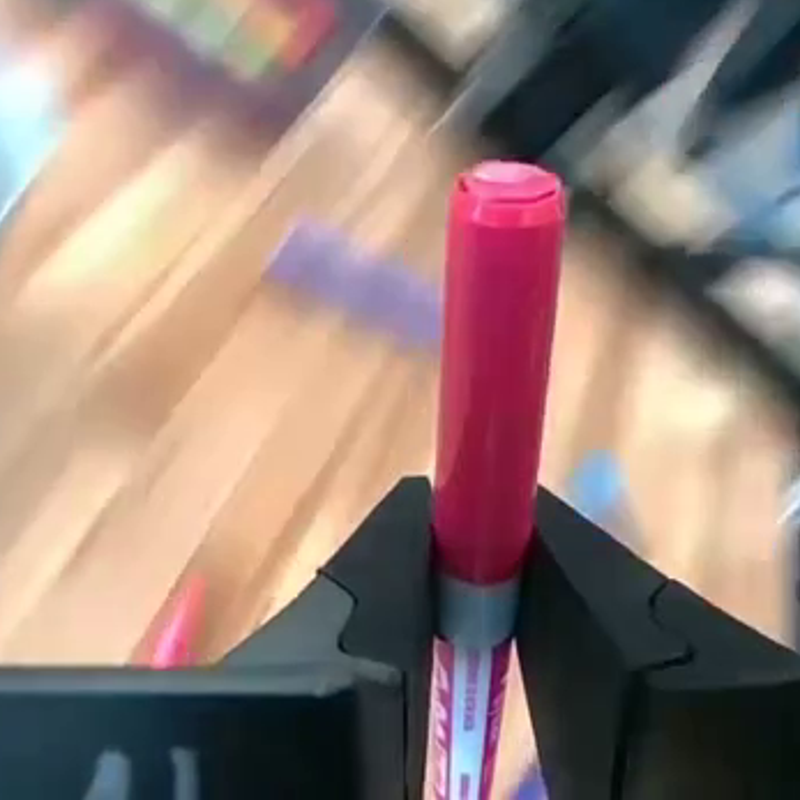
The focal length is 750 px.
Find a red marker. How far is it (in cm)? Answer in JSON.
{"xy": [494, 365], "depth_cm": 7.4}
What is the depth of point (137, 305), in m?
0.38
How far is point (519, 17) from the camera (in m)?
0.60
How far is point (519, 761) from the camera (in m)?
0.39
